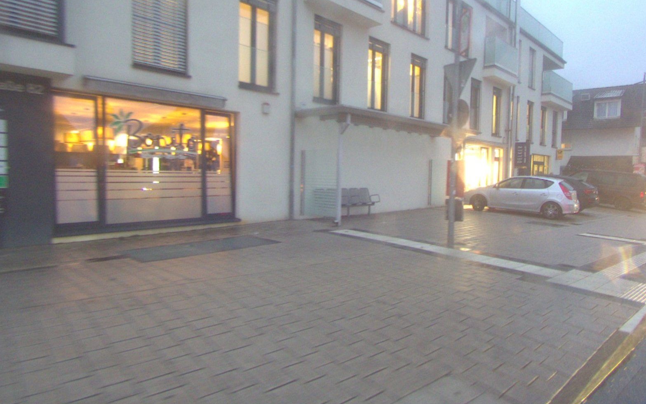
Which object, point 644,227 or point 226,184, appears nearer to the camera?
point 226,184

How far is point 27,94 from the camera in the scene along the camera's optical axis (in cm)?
725

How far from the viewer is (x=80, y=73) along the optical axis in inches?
306

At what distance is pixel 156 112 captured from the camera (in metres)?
10.8

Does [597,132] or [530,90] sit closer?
[530,90]

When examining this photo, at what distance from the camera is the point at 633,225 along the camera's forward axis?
43.7ft

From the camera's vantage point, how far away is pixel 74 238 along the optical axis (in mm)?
7912

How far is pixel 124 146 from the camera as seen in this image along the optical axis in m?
8.56

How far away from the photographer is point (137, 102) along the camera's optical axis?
913cm

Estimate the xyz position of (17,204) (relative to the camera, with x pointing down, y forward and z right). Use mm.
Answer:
(35, 7280, -5270)

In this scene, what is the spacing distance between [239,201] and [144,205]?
7.44ft

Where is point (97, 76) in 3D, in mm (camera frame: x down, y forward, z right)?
(-2312, 7898, -4294)

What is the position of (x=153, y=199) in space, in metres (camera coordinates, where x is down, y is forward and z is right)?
(-0.06, 9.06, -3.68)

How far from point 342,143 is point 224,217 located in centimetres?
348

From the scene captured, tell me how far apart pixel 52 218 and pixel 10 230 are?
64 cm

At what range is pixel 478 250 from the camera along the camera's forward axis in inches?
298

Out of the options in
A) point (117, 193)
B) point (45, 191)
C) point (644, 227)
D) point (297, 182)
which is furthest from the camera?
point (644, 227)

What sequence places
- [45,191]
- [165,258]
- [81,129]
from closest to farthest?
[165,258] < [45,191] < [81,129]

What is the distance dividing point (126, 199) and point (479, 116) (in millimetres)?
16578

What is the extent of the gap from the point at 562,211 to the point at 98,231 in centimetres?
1412

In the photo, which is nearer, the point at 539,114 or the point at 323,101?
the point at 323,101

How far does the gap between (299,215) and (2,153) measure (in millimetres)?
6786

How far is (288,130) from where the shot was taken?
11337 mm
